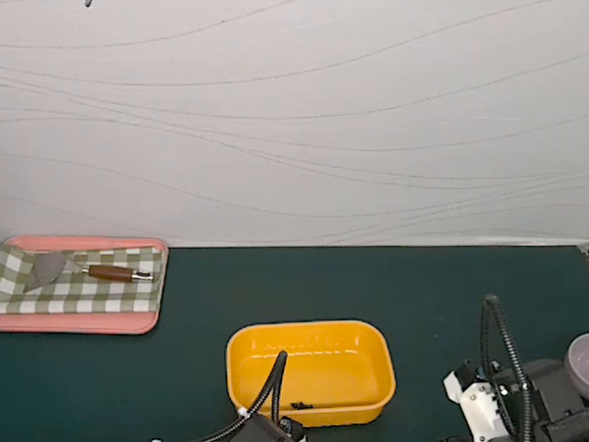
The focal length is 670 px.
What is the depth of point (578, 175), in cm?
114.9
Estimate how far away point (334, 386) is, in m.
1.057
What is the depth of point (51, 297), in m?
1.152
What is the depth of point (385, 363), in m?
1.012
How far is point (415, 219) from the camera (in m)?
1.220
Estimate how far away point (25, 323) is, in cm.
112.9
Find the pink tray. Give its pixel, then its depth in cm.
(35, 323), 112.9 cm
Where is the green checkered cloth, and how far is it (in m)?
(73, 289), 1.173 m
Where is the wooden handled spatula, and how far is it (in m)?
(47, 266), 1.207 m
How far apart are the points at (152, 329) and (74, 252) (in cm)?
24.3
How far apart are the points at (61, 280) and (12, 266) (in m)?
0.097
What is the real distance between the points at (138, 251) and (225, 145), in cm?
26.2
